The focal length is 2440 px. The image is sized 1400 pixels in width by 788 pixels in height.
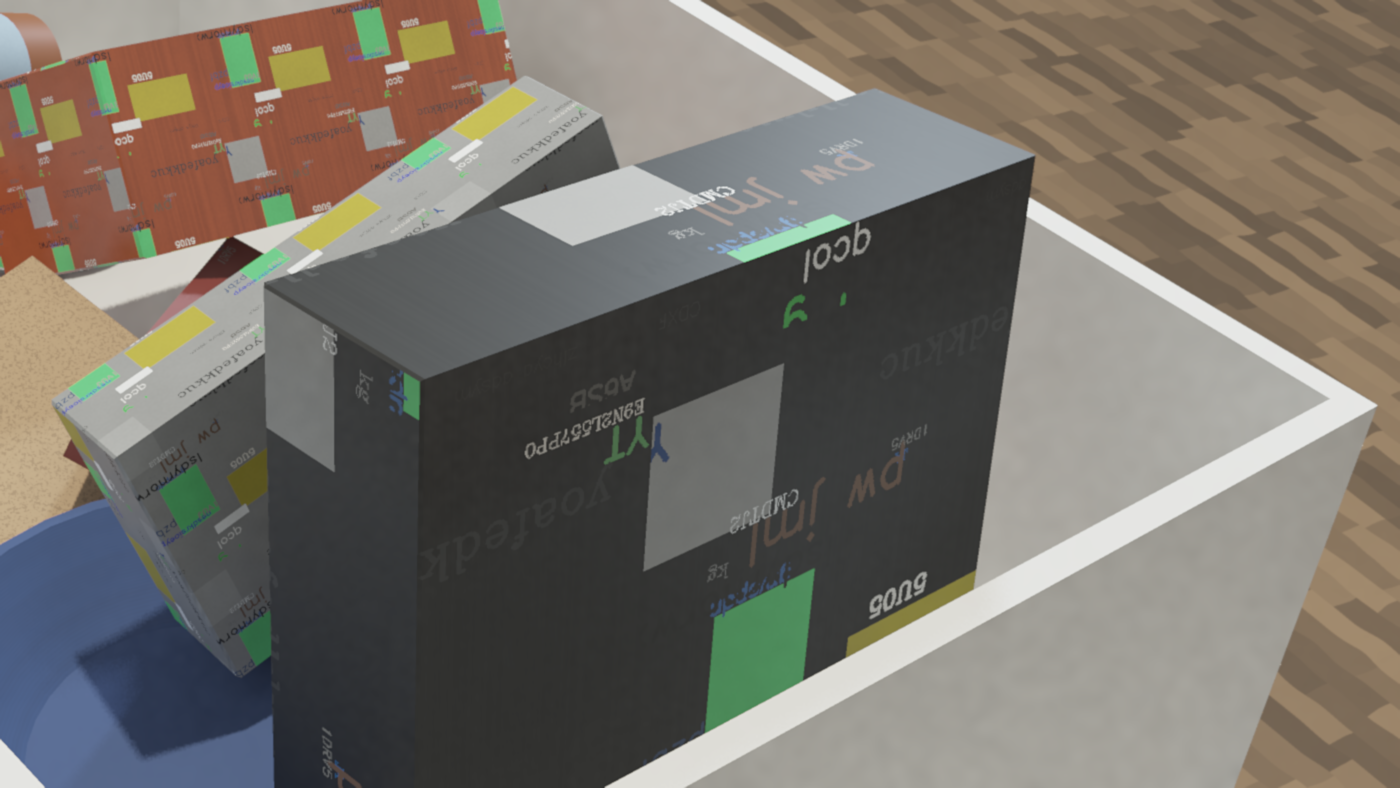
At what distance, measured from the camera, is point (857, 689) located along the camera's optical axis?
568mm

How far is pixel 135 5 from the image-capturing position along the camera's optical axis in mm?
1079

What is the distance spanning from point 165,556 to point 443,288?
138mm

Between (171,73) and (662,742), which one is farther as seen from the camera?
(171,73)

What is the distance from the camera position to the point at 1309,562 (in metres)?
0.735

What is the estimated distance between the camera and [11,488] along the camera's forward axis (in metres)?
0.736

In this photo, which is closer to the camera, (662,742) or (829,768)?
(829,768)

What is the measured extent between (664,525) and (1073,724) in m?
0.141

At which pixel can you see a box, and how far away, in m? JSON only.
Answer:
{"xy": [232, 126], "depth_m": 0.803}

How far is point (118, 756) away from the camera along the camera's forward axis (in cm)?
67.7

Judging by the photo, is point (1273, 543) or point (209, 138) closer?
point (1273, 543)

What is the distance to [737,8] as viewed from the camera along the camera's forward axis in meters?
2.937

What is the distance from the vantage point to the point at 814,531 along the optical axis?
0.652 metres

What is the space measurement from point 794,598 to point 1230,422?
6.40 inches

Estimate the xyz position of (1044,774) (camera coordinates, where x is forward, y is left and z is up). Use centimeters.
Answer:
(67.3, -9.5, -10.5)

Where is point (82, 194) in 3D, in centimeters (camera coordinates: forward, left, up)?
(79.7, 20.1, 6.5)

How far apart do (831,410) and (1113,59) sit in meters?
2.428

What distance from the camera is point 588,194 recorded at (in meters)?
0.615
